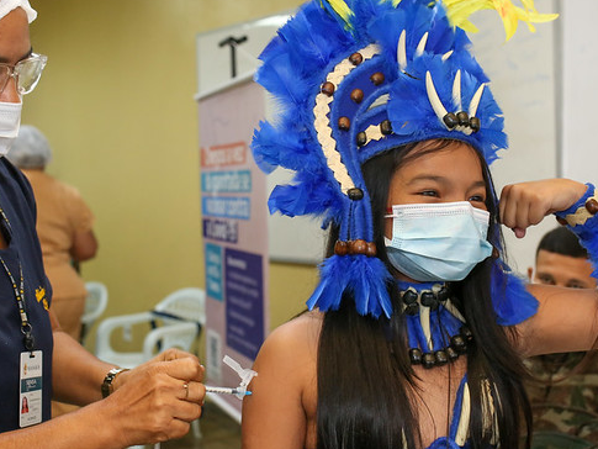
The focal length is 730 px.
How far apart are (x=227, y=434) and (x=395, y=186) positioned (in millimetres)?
4086

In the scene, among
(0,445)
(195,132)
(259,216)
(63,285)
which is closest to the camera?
(0,445)

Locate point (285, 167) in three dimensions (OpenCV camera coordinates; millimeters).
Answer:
(-24, -103, 1314)

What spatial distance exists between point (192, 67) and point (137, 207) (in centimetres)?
143

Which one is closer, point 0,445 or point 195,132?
point 0,445

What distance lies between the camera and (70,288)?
409 cm

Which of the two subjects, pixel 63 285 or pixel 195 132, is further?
pixel 195 132

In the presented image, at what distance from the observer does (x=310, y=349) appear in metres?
1.30

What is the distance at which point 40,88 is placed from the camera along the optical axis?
24.7 ft

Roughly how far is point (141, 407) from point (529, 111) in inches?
108

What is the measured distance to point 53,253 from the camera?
4.25 m

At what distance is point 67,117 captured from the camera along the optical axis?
280 inches

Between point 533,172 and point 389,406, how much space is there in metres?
2.41

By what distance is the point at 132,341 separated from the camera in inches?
243

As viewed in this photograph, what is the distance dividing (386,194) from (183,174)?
172 inches

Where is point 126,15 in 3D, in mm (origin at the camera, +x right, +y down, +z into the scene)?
(-1448, -1753, 6109)

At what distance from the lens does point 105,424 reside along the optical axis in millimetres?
1074

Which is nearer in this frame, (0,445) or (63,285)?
(0,445)

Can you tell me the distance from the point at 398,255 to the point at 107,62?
561 cm

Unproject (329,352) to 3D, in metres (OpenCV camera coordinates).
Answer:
(0.05, 0.22, 1.28)

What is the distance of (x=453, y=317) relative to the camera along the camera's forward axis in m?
1.39

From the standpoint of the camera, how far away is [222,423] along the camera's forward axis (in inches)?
207

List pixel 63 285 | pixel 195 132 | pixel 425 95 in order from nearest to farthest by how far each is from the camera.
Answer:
pixel 425 95, pixel 63 285, pixel 195 132
